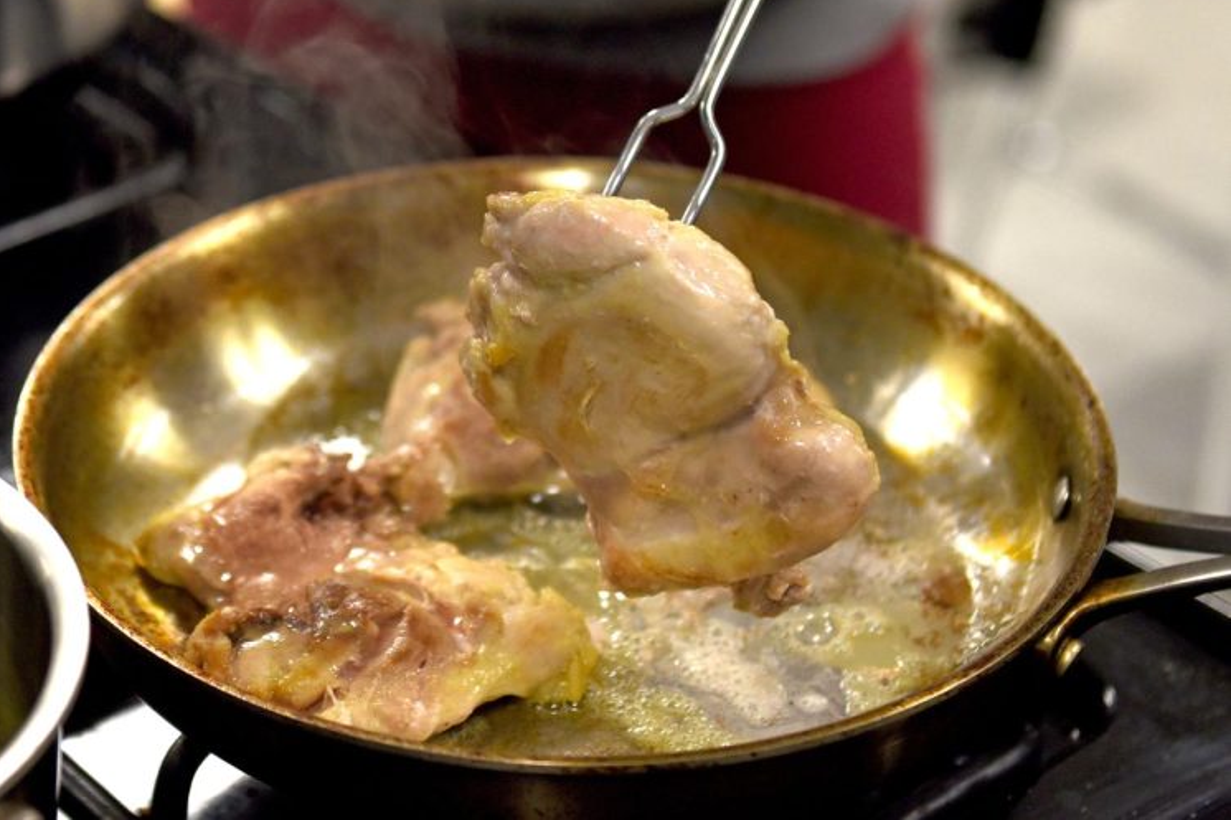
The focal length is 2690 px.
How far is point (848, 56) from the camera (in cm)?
109.4
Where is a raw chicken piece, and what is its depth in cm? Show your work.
Position in the image: (360, 601)
Edges: (149, 528), (588, 677)
Size in pixels = √((588 - 149)² + (677 - 528)²) = 464 px
Actual size ≈ 11.7 cm
Depth = focal length × actual size / size in pixels = 2690 × 11.7 / 464 = 67.8 cm
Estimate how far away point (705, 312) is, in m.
0.635
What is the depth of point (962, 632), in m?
0.700
